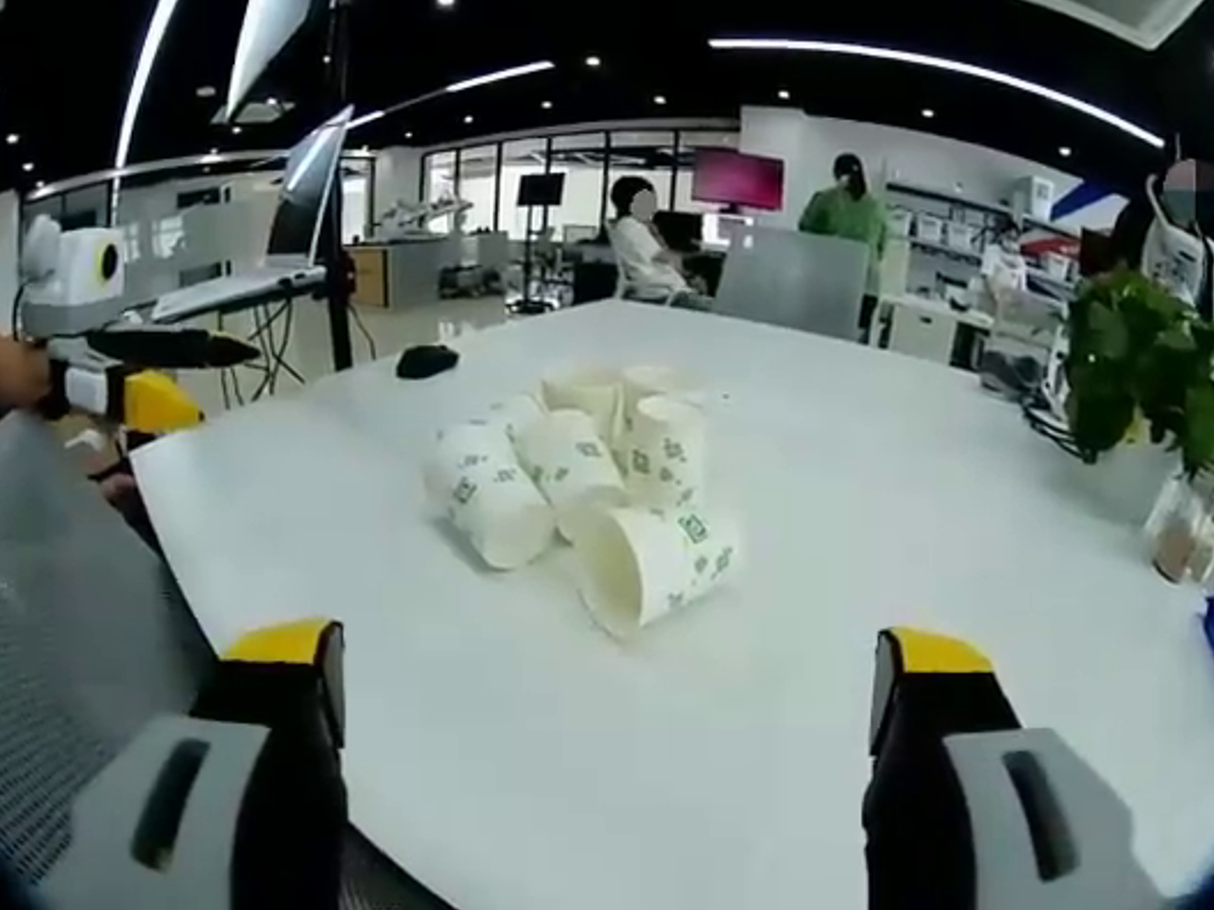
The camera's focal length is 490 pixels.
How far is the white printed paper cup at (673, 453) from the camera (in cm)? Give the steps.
Physical size ≈ 6.3 cm
Endpoints: (620, 453), (706, 453)
Size in pixels = 706 − 620 = 86 px
Distance from the camera = focal length × physical size ÷ size in pixels = 490 × 6.3 ÷ 86 = 35.9 cm
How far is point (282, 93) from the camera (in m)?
3.479
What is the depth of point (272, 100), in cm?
350.7
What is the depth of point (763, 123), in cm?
451.5
